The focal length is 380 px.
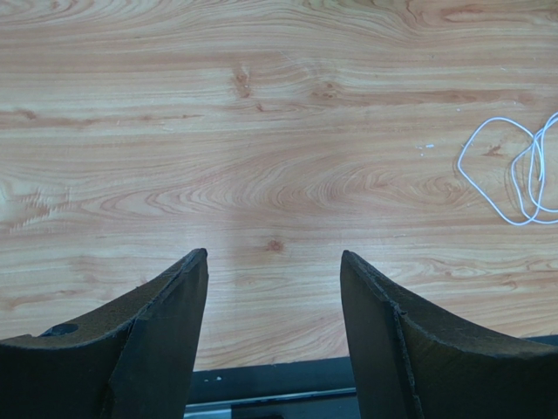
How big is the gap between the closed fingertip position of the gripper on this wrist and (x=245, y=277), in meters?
0.23

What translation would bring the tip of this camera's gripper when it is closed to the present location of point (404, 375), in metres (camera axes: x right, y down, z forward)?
(0.027, 0.014, -0.074)

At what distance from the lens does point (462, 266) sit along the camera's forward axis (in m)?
0.40

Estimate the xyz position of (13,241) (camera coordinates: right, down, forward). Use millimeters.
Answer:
(-253, 30, 352)

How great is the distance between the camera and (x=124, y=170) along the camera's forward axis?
1.210 ft

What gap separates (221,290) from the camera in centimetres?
37.0

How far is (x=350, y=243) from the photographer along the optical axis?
15.28 inches

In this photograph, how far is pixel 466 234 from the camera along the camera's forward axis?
403 mm

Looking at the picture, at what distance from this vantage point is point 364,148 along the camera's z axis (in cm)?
39.8

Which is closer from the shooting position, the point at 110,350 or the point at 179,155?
the point at 110,350

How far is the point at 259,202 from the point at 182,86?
0.462 ft

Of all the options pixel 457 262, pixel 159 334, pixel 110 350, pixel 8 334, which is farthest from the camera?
pixel 457 262

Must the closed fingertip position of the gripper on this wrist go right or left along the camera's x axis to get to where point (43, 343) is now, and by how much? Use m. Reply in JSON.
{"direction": "left", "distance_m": 0.034}

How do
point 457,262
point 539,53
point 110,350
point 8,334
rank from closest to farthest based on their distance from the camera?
point 110,350
point 8,334
point 457,262
point 539,53

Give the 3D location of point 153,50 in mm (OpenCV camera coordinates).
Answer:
(-128, -162, 381)

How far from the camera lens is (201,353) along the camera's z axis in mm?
364

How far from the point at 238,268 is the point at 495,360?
338 mm

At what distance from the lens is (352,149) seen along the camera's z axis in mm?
396

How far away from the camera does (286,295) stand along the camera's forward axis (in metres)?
0.38

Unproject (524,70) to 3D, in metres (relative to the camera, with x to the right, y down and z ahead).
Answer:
(0.279, -0.158, 0.426)

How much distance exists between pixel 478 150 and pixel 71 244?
43.2 cm

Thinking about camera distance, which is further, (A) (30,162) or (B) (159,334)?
(A) (30,162)

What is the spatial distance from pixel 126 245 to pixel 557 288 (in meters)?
0.46

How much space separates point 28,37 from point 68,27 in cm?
3.9

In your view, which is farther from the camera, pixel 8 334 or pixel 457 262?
pixel 457 262

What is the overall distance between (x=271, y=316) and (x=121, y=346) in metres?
0.32

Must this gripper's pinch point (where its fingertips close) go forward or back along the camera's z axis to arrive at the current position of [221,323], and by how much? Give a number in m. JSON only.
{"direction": "forward", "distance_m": 0.219}
